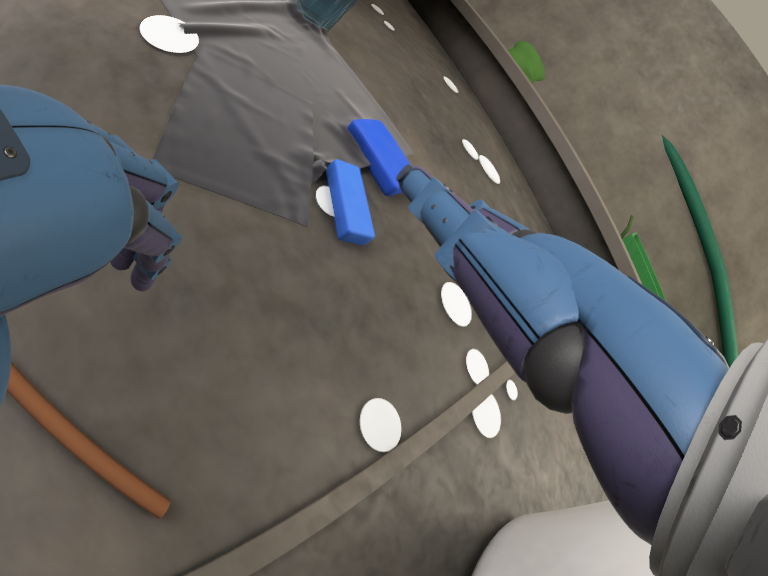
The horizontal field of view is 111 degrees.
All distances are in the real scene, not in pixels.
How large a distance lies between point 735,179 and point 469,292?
2.699 m

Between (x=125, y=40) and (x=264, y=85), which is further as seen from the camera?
(x=264, y=85)

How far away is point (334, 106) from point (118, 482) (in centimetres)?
66.9

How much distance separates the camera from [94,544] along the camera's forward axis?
203 mm

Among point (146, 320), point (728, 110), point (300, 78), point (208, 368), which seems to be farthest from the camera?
point (728, 110)

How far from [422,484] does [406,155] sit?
0.614 meters

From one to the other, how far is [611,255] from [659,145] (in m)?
1.407

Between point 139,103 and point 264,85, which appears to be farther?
point 264,85

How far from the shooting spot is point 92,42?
14.04 inches

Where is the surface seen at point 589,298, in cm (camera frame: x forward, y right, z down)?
(8.3, 4.7, 0.2)

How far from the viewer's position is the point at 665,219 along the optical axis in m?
2.020

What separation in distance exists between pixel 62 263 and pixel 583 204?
57.65 inches

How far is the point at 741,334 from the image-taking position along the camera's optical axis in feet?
5.792

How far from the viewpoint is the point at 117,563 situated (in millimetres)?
208

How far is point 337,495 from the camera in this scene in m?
0.369

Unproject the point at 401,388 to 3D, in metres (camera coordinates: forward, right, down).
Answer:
(0.509, 0.023, 0.132)

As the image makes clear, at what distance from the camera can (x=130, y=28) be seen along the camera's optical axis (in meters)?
0.409

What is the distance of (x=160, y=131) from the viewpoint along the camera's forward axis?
0.398 metres

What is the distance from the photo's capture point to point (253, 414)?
0.356 metres

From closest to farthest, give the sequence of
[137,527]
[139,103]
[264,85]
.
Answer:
[137,527]
[139,103]
[264,85]

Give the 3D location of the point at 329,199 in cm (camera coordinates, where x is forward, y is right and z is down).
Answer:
(55.5, -7.8, -12.7)

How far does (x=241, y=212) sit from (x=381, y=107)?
504mm

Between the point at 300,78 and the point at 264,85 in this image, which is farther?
the point at 300,78
